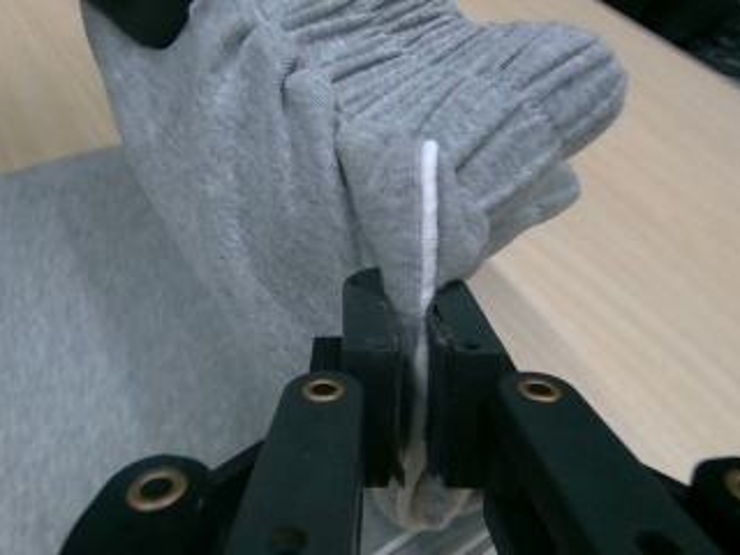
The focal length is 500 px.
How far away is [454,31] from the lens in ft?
0.428

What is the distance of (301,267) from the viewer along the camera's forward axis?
0.113 meters

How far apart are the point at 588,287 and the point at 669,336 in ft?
0.130

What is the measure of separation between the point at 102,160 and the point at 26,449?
138mm

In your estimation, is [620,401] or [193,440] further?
[620,401]

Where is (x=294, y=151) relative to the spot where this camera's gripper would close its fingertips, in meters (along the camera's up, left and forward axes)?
(0.035, 0.023, 0.002)

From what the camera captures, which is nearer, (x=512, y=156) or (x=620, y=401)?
(x=512, y=156)

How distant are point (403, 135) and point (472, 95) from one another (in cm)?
2.1

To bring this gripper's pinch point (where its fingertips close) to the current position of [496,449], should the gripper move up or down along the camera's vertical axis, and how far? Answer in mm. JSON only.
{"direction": "down", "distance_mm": 19}

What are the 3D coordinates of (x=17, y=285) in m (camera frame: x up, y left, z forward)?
(-0.003, 0.140, 0.194)

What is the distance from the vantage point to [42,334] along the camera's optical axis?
0.599 feet

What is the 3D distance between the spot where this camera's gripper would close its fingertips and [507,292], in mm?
130

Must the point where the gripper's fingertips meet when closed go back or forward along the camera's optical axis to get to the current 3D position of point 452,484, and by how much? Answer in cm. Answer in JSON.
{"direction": "back", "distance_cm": 3.3}

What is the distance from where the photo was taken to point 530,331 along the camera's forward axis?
0.218 metres

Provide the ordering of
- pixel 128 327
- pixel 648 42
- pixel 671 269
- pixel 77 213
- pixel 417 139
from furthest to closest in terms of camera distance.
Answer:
pixel 648 42 > pixel 671 269 > pixel 77 213 > pixel 128 327 > pixel 417 139

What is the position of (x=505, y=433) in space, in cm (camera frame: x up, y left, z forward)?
(-2.1, -1.8, 6.8)

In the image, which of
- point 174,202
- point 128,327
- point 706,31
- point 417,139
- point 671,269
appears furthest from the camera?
point 706,31

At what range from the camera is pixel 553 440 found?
0.061 metres

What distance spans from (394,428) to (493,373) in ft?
0.059

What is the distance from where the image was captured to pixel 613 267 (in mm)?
248

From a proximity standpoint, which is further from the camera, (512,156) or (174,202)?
(174,202)

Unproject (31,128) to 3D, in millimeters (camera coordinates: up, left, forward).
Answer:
(76, 172, 248)

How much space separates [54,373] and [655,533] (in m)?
0.187

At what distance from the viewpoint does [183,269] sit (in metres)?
0.204

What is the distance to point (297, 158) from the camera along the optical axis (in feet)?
0.375

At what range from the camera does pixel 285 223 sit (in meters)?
0.113

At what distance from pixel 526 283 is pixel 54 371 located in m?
0.196
